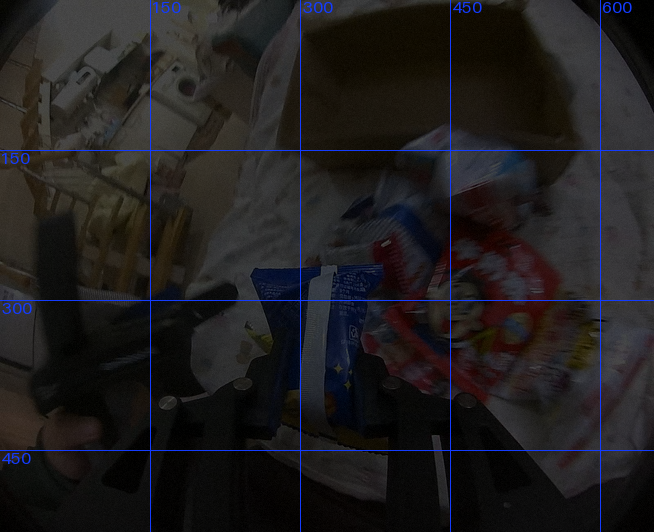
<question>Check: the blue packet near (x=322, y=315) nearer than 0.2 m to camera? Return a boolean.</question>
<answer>True</answer>
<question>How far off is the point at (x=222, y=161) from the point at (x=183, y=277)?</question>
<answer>My estimate is 0.872 m.</answer>
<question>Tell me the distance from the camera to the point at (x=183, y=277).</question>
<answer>That's 1.419 m.</answer>
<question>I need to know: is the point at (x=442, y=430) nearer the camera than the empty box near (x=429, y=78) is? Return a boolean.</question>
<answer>True</answer>
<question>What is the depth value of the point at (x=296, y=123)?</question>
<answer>About 0.251 m.</answer>
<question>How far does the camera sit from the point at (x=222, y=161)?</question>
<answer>1.620 m.</answer>
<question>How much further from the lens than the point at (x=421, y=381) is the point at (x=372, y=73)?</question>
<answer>That's about 0.108 m.</answer>
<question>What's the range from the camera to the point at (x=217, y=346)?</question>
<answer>0.292 m or so.</answer>
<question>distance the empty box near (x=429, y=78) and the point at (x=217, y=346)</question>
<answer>About 0.443 m, straight-line.</answer>
